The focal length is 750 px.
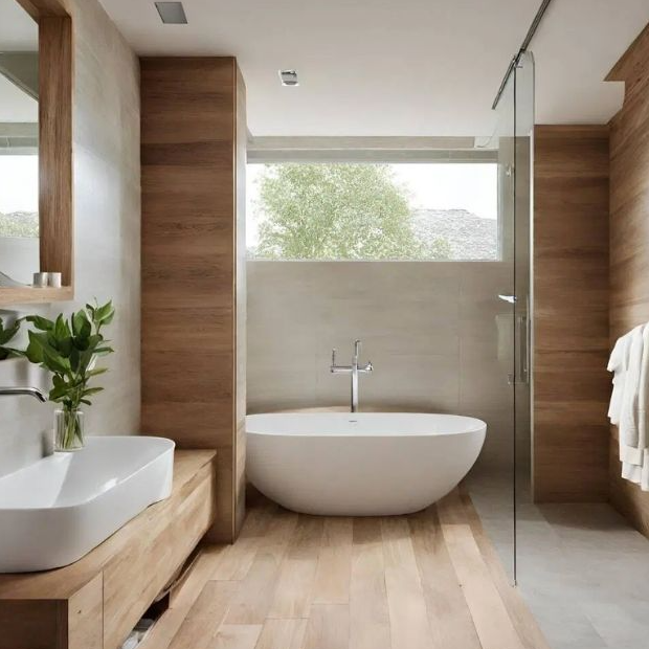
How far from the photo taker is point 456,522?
4380 millimetres

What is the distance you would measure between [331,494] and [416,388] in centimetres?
142

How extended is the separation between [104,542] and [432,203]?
13.3ft

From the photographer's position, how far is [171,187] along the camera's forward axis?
3924 millimetres

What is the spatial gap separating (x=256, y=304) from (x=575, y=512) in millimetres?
2575

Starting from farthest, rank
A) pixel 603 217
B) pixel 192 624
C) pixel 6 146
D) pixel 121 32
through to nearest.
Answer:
pixel 603 217 → pixel 121 32 → pixel 192 624 → pixel 6 146

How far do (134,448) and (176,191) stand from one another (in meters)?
1.54

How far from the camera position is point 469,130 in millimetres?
5286

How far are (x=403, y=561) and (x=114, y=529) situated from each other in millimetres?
1808

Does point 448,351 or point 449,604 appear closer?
point 449,604

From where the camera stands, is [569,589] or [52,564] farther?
[569,589]

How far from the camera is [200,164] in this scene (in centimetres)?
393

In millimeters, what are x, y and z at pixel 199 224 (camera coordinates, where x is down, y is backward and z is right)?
(-525, -3929, -657)

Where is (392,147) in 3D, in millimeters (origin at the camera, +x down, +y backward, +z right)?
(-1333, -5649, 507)

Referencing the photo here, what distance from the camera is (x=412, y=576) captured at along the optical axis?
3.48 m

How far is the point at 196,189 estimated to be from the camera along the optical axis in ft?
12.9

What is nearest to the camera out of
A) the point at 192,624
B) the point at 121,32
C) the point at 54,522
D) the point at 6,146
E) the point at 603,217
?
the point at 54,522

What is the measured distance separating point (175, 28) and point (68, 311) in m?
1.48

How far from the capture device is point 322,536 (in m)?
4.12

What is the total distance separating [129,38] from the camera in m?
3.63

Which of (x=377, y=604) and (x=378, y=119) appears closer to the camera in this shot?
(x=377, y=604)

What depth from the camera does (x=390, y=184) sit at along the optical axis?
18.7 feet

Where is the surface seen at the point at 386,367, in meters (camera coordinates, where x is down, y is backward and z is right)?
(0.32, -5.53, 0.46)
